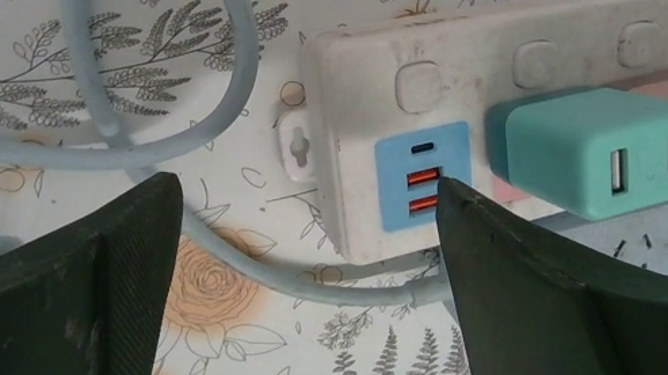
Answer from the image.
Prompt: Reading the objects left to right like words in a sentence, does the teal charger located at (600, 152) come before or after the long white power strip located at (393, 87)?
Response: after

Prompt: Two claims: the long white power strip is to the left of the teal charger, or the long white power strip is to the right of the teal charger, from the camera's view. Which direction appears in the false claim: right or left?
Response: right

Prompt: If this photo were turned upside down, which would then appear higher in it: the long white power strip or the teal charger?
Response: the teal charger

